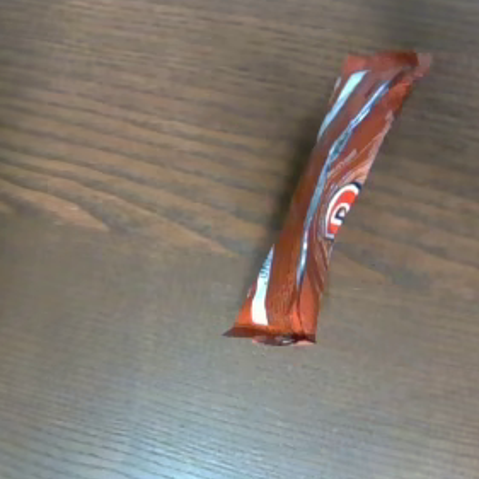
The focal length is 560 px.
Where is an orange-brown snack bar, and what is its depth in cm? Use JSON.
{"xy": [277, 316], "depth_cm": 26.8}
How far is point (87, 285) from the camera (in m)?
0.327
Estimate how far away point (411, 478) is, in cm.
29.6
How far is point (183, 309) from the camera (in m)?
0.319
